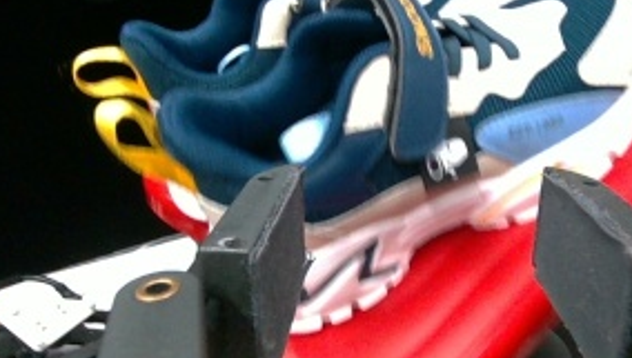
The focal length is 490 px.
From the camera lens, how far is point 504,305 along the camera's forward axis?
181mm

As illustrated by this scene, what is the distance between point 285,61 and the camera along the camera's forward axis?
211 millimetres

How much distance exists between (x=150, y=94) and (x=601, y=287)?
0.215m

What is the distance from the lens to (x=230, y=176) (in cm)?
19.9

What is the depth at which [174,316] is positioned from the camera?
0.210 feet

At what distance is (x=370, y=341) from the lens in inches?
8.07

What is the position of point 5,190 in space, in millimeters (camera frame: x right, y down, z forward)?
(-733, 25, 1243)

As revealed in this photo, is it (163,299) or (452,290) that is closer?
(163,299)

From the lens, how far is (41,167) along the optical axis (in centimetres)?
124.0

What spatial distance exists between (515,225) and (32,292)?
46.3 centimetres

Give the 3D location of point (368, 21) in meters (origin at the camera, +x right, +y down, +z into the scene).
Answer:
(0.022, -0.067, 0.201)

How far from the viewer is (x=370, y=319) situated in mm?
213

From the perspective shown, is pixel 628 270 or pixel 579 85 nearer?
pixel 628 270

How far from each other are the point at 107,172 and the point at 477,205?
4.095 feet

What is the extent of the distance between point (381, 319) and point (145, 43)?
16.3cm

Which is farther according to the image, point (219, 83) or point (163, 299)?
point (219, 83)

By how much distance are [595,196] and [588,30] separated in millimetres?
147

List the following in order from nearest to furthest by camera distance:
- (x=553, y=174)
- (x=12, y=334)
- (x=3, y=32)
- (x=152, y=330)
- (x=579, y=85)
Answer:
1. (x=152, y=330)
2. (x=553, y=174)
3. (x=579, y=85)
4. (x=12, y=334)
5. (x=3, y=32)

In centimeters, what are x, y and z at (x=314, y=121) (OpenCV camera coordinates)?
(0.0, -2.6, 21.5)

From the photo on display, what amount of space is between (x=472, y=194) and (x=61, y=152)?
1.232m

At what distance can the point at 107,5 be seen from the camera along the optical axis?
1092 mm

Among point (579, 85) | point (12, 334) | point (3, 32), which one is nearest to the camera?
point (579, 85)

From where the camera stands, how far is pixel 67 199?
4.296 ft
